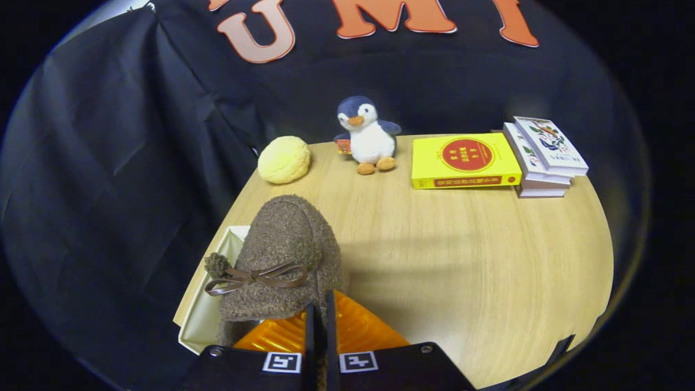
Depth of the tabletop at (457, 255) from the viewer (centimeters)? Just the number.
39.0

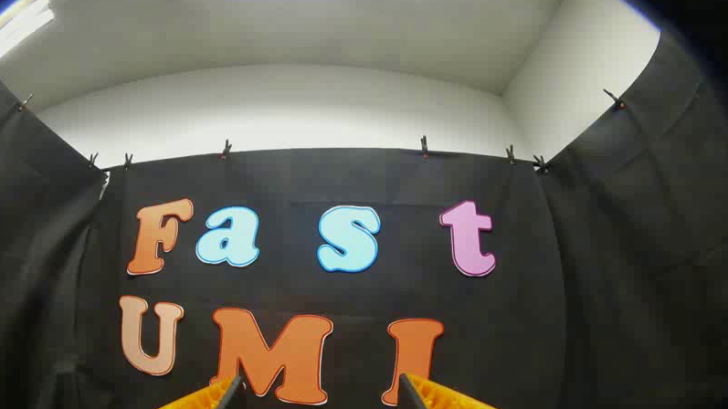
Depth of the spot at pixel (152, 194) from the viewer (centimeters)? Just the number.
110.8

